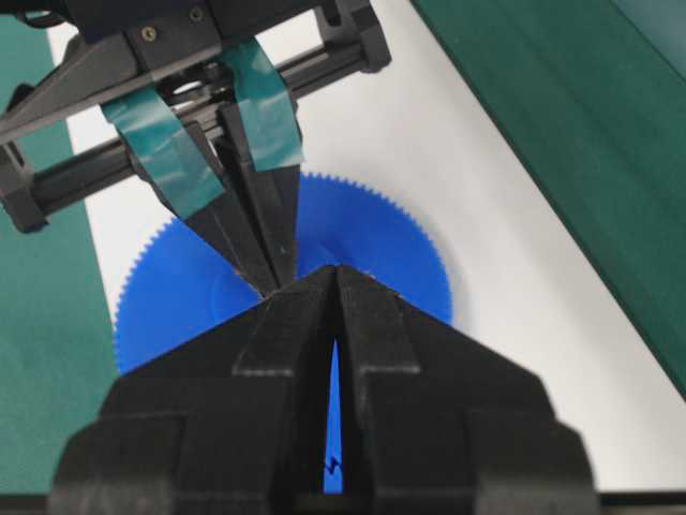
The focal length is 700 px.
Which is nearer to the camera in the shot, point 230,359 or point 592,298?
point 230,359

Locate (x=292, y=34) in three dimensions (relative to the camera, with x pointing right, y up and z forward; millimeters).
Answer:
(-30, 152, 456)

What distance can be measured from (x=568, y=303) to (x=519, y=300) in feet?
0.07

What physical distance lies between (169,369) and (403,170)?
11.95 inches

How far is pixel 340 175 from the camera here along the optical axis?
38.4cm

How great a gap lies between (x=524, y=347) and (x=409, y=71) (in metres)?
0.19

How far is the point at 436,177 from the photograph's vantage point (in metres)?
0.37

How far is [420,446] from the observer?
70mm

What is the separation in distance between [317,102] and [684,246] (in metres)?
0.21

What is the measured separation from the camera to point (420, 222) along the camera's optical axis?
0.36 m

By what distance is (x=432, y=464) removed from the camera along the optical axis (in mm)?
68

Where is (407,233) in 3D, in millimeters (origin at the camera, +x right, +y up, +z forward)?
(34, 17, 345)

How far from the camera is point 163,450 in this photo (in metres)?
0.07

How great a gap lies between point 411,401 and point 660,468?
9.81 inches

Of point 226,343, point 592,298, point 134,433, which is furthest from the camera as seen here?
point 592,298

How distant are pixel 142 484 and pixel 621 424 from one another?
0.27 m

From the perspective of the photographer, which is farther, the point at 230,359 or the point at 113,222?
the point at 113,222

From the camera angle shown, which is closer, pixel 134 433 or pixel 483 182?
pixel 134 433

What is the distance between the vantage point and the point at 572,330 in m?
0.32

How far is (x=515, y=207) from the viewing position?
0.36 meters

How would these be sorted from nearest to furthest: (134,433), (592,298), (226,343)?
(134,433) → (226,343) → (592,298)

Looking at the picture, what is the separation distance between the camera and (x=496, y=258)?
1.127 ft

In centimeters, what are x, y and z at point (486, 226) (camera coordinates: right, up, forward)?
(7.5, 2.1, 35.3)
